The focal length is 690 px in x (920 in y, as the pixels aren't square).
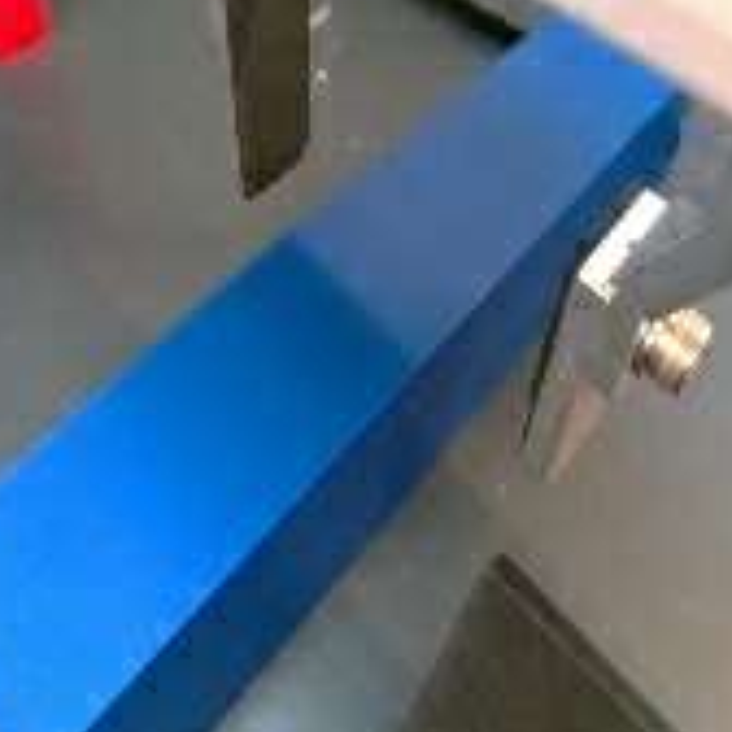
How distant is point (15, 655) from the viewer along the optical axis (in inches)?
3.73

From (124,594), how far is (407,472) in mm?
66

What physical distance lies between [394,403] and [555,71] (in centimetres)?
9.3

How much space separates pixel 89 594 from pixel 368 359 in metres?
0.06

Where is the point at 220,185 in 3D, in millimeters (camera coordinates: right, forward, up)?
(-44, 206, 40)

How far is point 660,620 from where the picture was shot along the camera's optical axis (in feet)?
0.47

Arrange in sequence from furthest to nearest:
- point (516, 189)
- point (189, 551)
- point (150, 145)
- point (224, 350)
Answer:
point (150, 145)
point (516, 189)
point (224, 350)
point (189, 551)

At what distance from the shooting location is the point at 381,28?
0.25m

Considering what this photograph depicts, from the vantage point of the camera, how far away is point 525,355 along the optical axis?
7.05 inches

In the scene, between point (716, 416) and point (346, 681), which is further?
point (716, 416)

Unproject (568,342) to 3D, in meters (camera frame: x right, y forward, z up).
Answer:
(0.036, 0.121, 0.003)

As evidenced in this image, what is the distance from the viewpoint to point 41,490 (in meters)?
0.11

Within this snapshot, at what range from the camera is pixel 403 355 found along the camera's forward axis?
128mm

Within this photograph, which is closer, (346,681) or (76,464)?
(76,464)

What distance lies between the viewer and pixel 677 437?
169 millimetres

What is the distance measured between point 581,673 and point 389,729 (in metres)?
0.04

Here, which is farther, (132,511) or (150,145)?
(150,145)

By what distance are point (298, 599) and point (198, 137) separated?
0.423 ft

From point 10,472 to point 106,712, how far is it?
0.119ft

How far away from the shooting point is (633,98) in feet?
0.58

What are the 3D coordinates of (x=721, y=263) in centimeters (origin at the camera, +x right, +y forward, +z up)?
(4.9, 9.6, 1.1)

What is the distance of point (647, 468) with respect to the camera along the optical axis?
16.4cm

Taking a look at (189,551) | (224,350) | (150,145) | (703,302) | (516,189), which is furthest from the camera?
(150,145)
